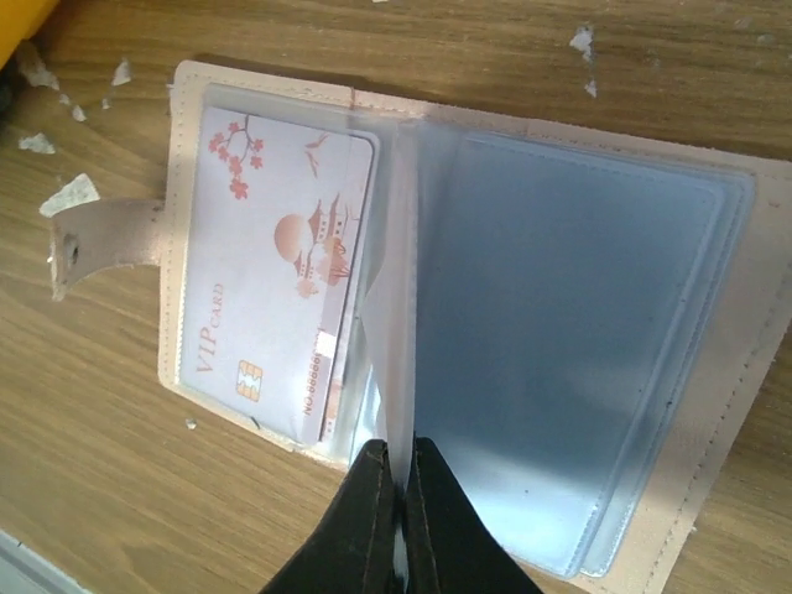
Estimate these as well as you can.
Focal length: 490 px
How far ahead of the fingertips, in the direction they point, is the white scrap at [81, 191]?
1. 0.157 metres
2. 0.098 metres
2
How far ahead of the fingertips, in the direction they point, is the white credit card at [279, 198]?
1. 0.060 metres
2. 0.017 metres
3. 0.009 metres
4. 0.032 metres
1
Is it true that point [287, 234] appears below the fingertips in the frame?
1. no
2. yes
1
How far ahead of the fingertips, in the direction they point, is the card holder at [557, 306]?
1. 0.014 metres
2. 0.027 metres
2
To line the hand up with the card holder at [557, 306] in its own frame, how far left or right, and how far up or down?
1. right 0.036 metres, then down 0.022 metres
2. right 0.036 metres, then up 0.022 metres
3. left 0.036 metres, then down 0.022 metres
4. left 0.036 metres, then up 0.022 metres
2
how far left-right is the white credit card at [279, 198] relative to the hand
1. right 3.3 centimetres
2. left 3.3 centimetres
2
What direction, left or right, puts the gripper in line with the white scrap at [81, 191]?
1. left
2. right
1
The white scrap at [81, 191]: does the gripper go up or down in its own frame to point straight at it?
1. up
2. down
1
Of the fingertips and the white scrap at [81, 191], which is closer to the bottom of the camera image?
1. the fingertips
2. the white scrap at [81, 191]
1
